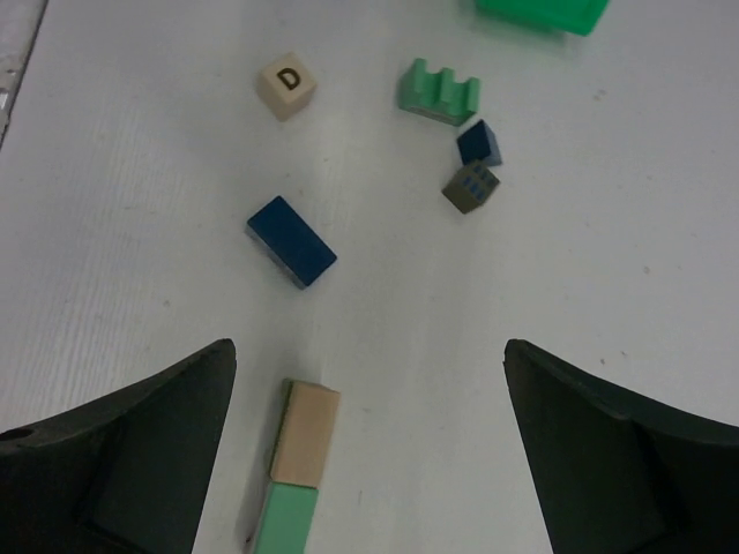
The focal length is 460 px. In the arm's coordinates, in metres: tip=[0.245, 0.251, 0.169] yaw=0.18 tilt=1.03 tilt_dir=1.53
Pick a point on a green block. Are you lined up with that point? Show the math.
Green block: pixel (283, 519)
Going straight down, the gripper lands at: (286, 336)
Error right in the picture ≈ -0.006 m
Error up in the picture ≈ -0.108 m
Picture right, in the arm's axes = (cos(yaw), sin(yaw)) = (cos(0.18), sin(0.18)) = (0.984, 0.179)
Picture up, in the arm's axes = (-sin(yaw), cos(yaw)) = (-0.179, 0.984)
Move = error right × picture right + error up × picture up = -0.006 × (0.984, 0.179) + (-0.108) × (-0.179, 0.984) = (0.013, -0.107) m
Goal = tip + move = (0.245, 0.251) + (0.013, -0.107) = (0.258, 0.144) m
Distance to move = √(0.013² + (-0.107)²) = 0.108 m
Lined up (within 0.02 m)? 0.108 ≥ 0.02, so no
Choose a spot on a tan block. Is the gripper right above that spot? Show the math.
Tan block: pixel (307, 432)
Going straight down, the gripper lands at: (286, 336)
Error right in the picture ≈ 0.007 m
Error up in the picture ≈ -0.058 m
Picture right, in the arm's axes = (cos(yaw), sin(yaw)) = (cos(0.18), sin(0.18)) = (0.984, 0.179)
Picture up, in the arm's axes = (-sin(yaw), cos(yaw)) = (-0.179, 0.984)
Move = error right × picture right + error up × picture up = 0.007 × (0.984, 0.179) + (-0.058) × (-0.179, 0.984) = (0.017, -0.056) m
Goal = tip + move = (0.245, 0.251) + (0.017, -0.056) = (0.262, 0.195) m
Distance to move = √(0.017² + (-0.056)²) = 0.059 m
Lined up (within 0.02 m)? 0.059 ≥ 0.02, so no
